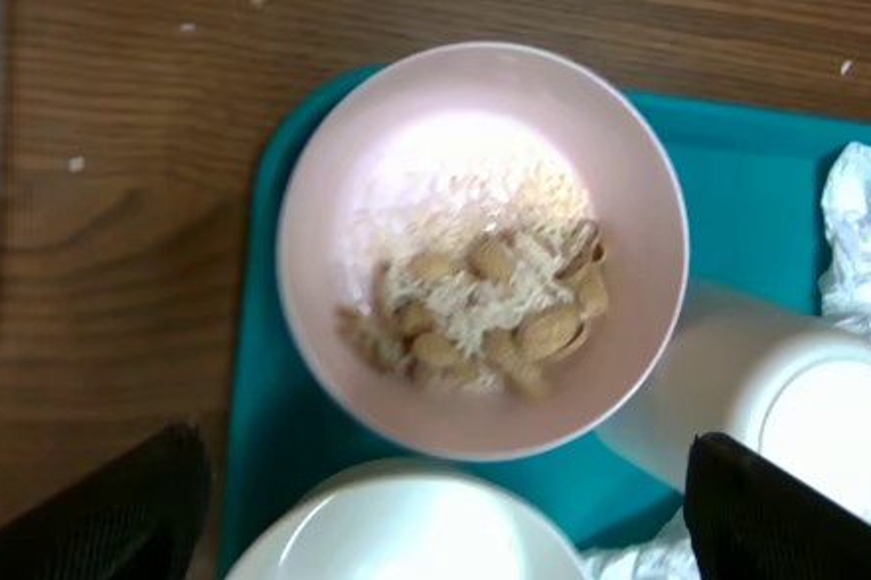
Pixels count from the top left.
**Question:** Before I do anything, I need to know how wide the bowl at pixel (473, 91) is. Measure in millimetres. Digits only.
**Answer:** 121

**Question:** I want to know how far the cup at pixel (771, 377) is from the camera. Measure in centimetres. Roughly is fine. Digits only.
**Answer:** 16

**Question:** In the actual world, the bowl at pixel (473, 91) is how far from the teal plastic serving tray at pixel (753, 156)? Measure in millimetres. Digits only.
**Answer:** 120

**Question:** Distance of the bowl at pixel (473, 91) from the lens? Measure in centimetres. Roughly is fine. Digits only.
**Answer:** 20

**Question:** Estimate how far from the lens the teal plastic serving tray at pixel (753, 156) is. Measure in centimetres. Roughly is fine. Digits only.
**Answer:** 25

